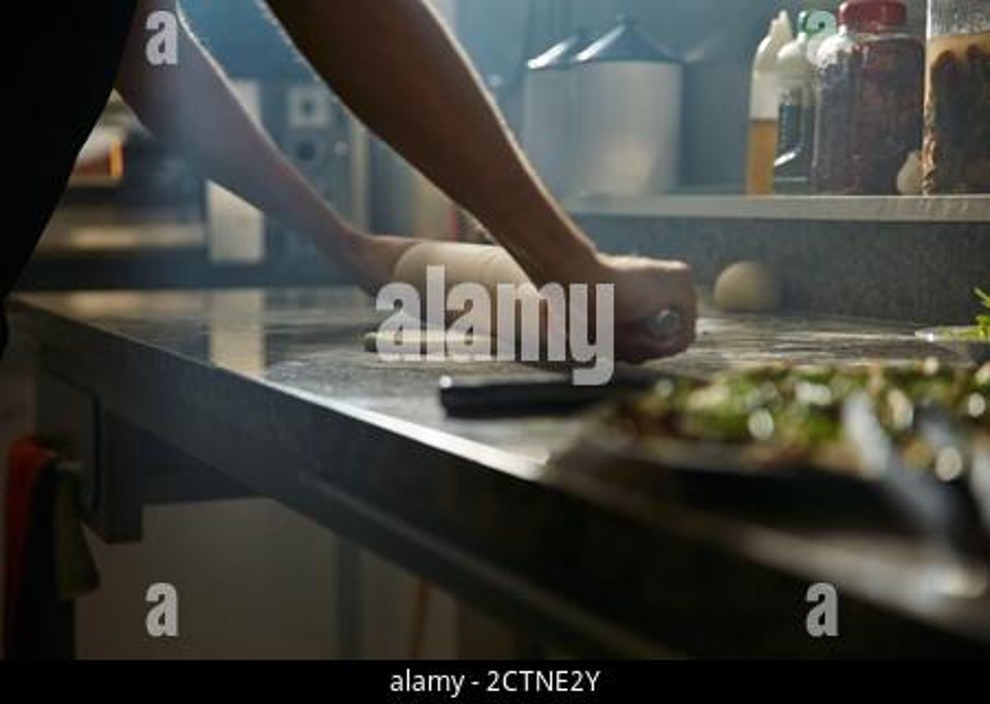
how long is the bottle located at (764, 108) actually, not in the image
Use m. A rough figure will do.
Looks like 0.26 m.
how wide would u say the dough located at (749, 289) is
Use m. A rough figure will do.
Best guess: 0.08 m.
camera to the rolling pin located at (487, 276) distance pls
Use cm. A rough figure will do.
About 247 cm.
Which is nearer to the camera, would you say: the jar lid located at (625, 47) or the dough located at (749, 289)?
That's the dough.
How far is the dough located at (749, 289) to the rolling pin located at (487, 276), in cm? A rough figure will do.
approx 56 cm
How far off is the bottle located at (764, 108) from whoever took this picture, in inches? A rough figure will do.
About 122 in.
